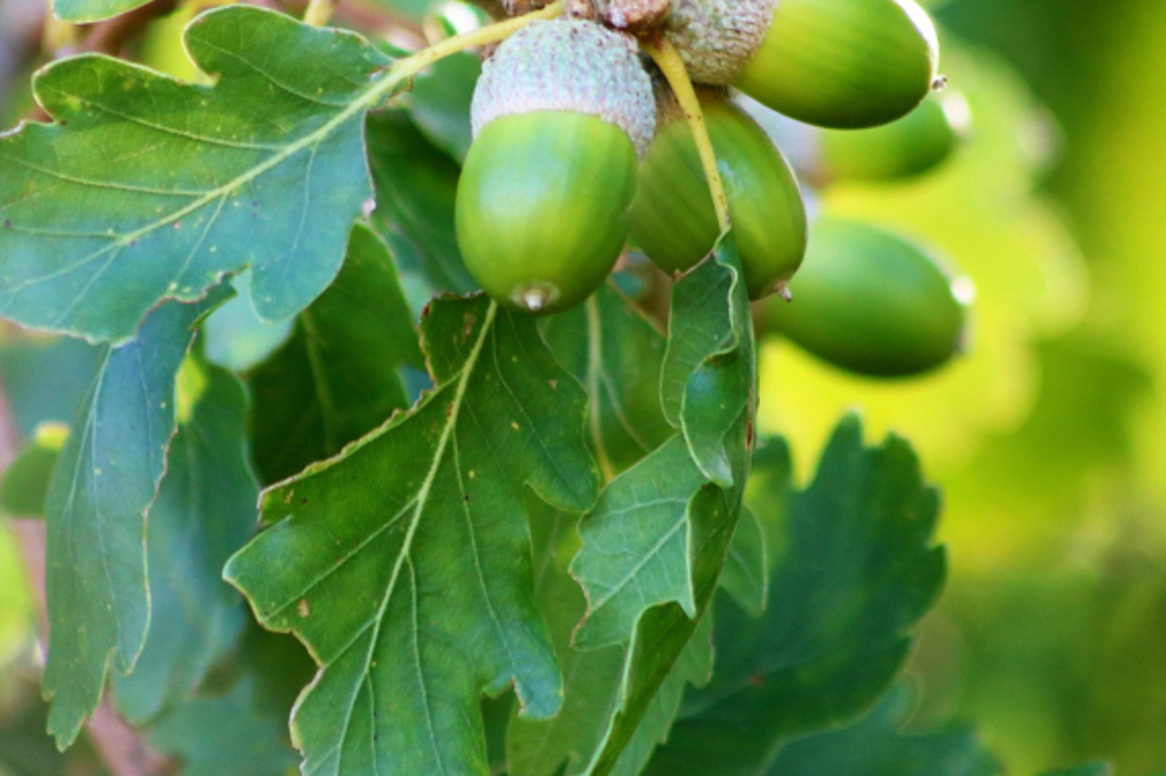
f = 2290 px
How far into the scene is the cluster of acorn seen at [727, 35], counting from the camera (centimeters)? 19.1 centimeters
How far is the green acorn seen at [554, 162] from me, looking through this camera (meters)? 0.177 meters
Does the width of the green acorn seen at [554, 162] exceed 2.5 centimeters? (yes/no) no
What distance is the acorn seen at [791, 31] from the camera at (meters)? 0.190 meters
